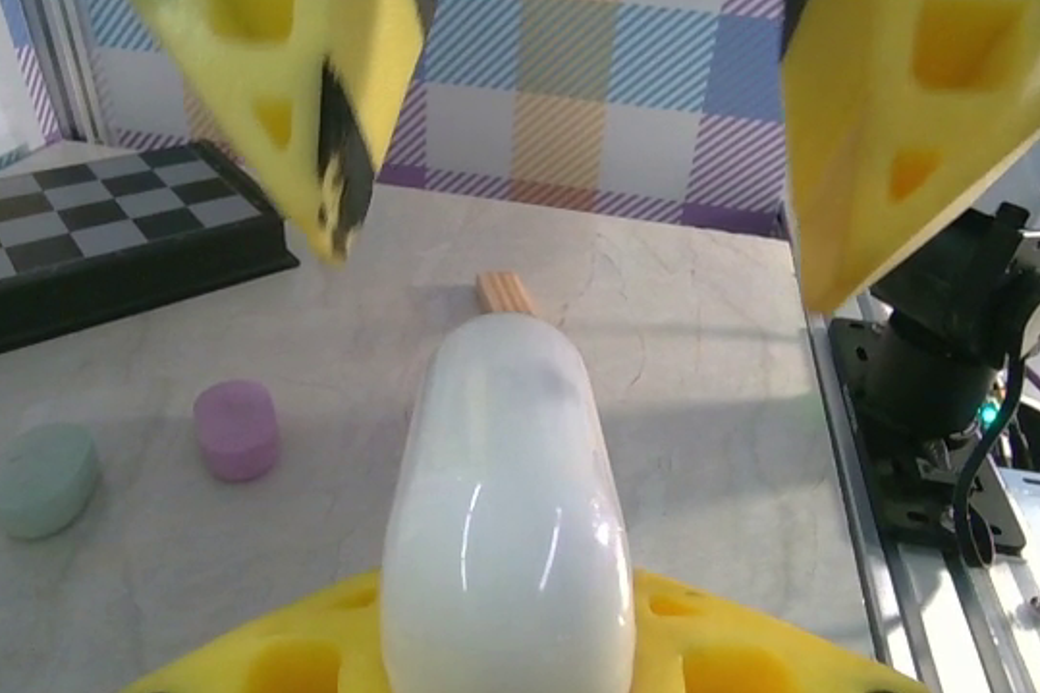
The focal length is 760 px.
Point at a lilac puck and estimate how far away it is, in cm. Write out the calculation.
Position in the image: (236, 429)
Edge pixels: (198, 437), (278, 424)
Apparent span = √((278 − 198)² + (437 − 424)²) = 81 px
Actual span ≈ 3.9 cm
Depth = focal length × actual span ÷ apparent span = 760 × 3.9 ÷ 81 = 36.6 cm
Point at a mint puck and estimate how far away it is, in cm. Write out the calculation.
Position in the image: (43, 479)
Edge pixels: (10, 444), (80, 514)
Apparent span = √((80 − 10)² + (514 − 444)²) = 99 px
Actual span ≈ 5.0 cm
Depth = focal length × actual span ÷ apparent span = 760 × 5.0 ÷ 99 = 38.4 cm
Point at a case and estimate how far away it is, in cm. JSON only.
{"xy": [508, 539], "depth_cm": 5.8}
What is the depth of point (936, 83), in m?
0.089
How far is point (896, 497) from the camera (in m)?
0.395
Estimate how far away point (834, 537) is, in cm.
38.1
